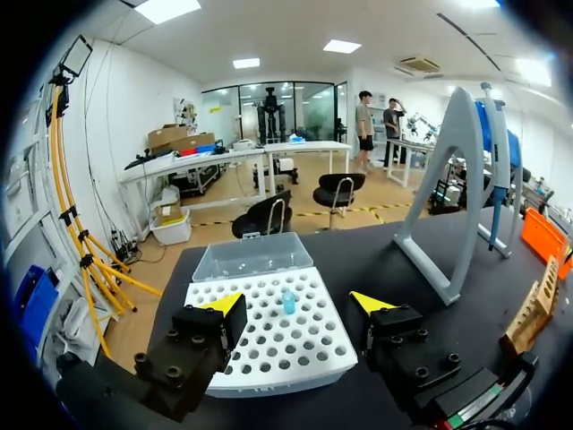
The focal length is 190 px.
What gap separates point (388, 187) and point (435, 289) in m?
2.970

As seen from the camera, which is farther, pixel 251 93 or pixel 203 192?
pixel 251 93

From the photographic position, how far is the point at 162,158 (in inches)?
52.64

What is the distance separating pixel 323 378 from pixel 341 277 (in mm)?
161

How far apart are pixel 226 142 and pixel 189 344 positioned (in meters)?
5.921

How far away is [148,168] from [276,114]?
211.3cm

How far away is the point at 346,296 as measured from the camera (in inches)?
8.87

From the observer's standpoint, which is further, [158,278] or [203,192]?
[203,192]

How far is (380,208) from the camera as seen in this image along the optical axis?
2158mm

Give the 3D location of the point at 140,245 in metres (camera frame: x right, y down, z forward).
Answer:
(-1.717, 0.236, 1.568)

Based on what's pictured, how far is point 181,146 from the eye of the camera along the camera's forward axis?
2.257m

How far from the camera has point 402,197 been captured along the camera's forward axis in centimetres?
243.6

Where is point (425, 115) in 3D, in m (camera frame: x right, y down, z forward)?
(3.849, -3.246, 3.964)

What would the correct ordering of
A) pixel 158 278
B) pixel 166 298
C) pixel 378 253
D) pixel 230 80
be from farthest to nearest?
pixel 230 80, pixel 158 278, pixel 378 253, pixel 166 298

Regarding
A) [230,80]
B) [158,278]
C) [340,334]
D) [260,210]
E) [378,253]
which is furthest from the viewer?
[230,80]

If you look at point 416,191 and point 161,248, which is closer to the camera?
point 161,248

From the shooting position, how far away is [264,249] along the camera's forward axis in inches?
10.76

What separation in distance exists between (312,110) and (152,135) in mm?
4516

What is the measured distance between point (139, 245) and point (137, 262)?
0.324 metres

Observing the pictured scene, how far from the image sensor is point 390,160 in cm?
310.4

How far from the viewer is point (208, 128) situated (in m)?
4.698

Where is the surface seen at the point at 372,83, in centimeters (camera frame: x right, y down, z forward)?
(189.9, -351.6, 350.8)

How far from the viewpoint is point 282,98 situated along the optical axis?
15.284 feet
